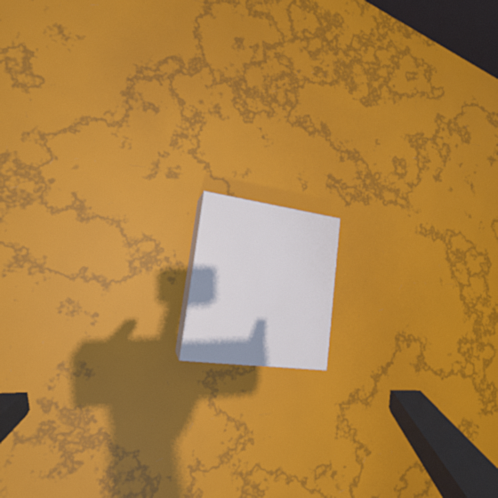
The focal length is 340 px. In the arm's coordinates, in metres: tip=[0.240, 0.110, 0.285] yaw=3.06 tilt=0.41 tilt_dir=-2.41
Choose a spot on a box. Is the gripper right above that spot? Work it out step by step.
Box: pixel (258, 285)
Where the gripper would land: (164, 314)
Offset right in the picture ≈ 0.078 m
Offset up in the picture ≈ 0.026 m
Picture right, in the arm's axes = (cos(yaw), sin(yaw)) = (cos(3.06), sin(3.06)) = (-0.997, 0.082)
Picture up, in the arm's axes = (-sin(yaw), cos(yaw)) = (-0.082, -0.997)
Move = offset right × picture right + offset up × picture up = 0.078 × (-0.997, 0.082) + 0.026 × (-0.082, -0.997) = (-0.080, -0.020) m
New position = tip + move = (0.240, 0.110) + (-0.080, -0.020) = (0.160, 0.090) m
Length of the move = √((-0.080)² + (-0.020)²) = 0.082 m
Lined up (within 0.02 m)? 0.082 ≥ 0.02, so no
